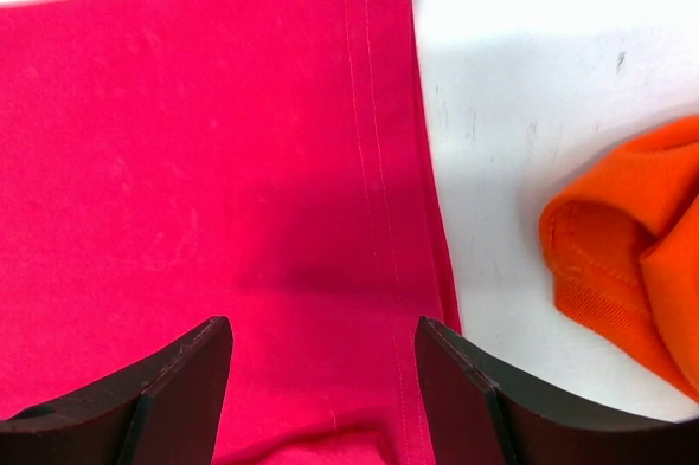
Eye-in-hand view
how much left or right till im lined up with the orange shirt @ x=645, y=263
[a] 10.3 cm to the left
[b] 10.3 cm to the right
[b] 10.3 cm to the right
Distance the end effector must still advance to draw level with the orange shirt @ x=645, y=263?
1.4 cm
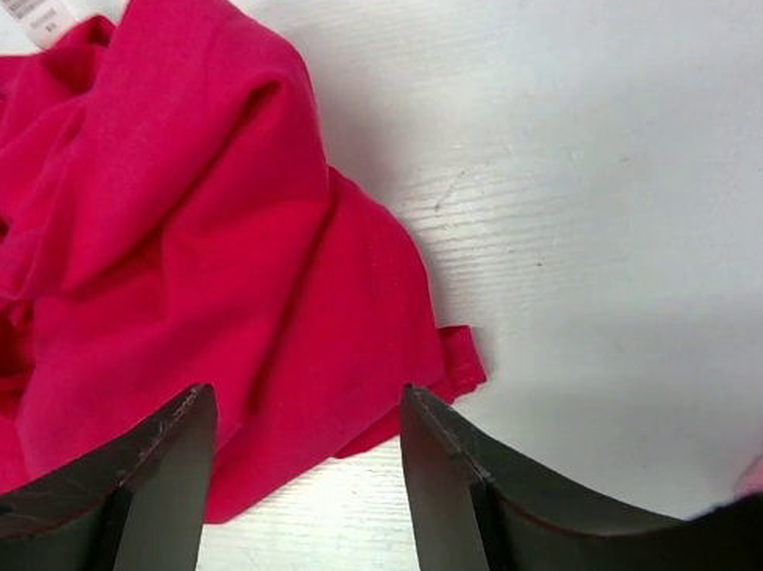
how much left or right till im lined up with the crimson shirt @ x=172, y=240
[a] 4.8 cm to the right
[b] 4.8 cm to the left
[b] 4.8 cm to the left
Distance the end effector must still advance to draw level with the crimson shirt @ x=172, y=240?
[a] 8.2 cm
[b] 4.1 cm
[a] 8.2 cm
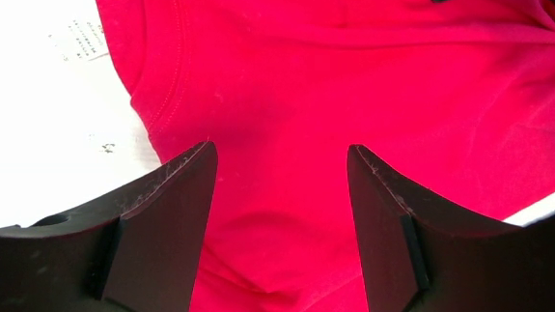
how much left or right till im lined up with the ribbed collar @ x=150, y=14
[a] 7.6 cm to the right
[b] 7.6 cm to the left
[b] 7.6 cm to the left
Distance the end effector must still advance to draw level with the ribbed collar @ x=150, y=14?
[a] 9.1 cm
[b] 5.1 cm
[a] 9.1 cm
